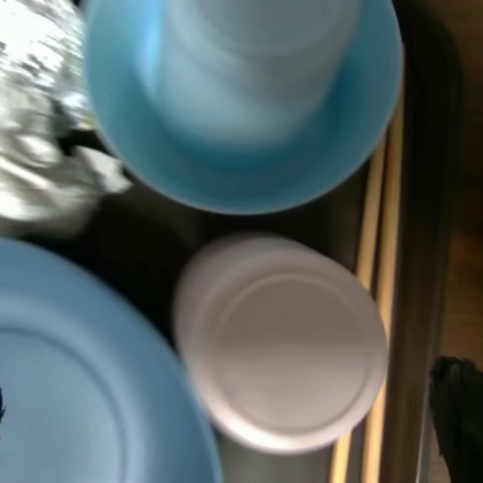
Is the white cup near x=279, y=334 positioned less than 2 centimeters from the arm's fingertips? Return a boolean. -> false
